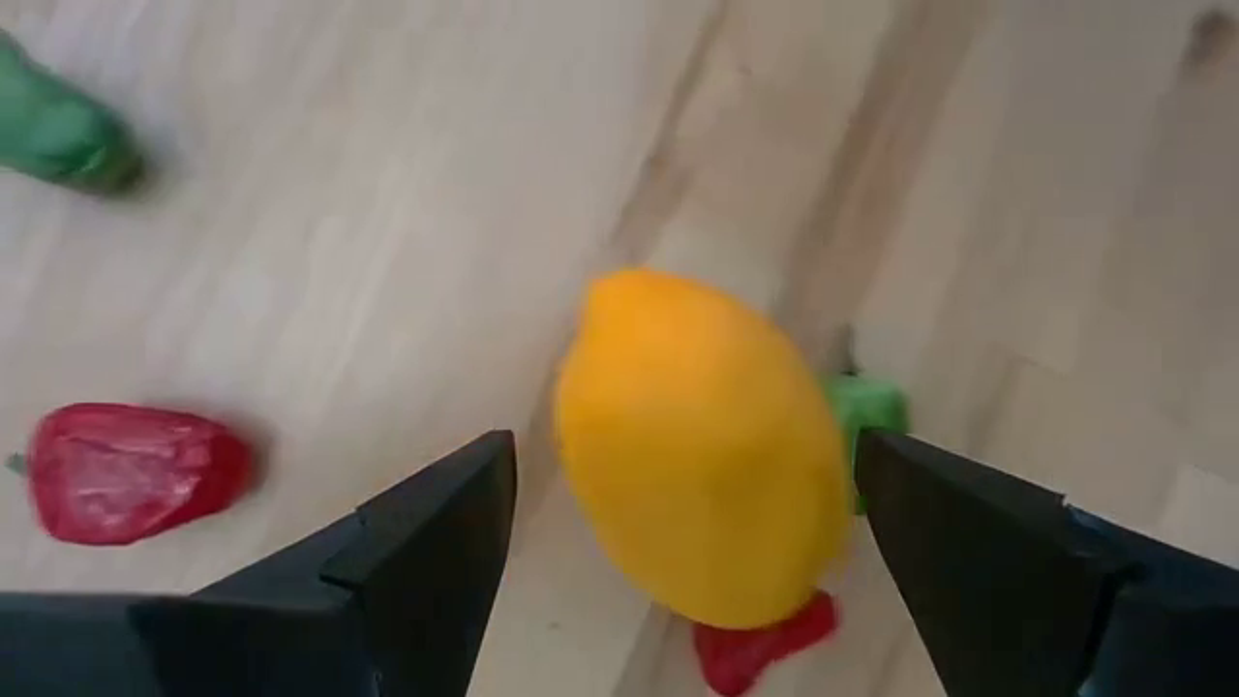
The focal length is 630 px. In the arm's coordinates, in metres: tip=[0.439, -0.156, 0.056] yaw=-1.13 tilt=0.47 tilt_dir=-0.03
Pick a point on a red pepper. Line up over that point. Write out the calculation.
Red pepper: pixel (136, 467)
Spot straight below the gripper: (674, 462)
Offset right in the image ~ -0.102 m
Offset up in the image ~ -0.003 m
Image right, in the arm's axes = (cos(yaw), sin(yaw)) = (cos(-1.13), sin(-1.13)) = (0.427, -0.904)
Image up, in the arm's axes = (-sin(yaw), cos(yaw)) = (0.904, 0.427)
Move = offset right * image right + offset up * image up = -0.102 * (0.427, -0.904) + (-0.003) * (0.904, 0.427) = (-0.046, 0.091) m
New position = tip + move = (0.439, -0.156) + (-0.046, 0.091) = (0.393, -0.065) m
Distance to move = sqrt((-0.046)**2 + 0.091**2) = 0.102 m
Lined up before moving (within 0.02 m)? 0.102 >= 0.02, so no
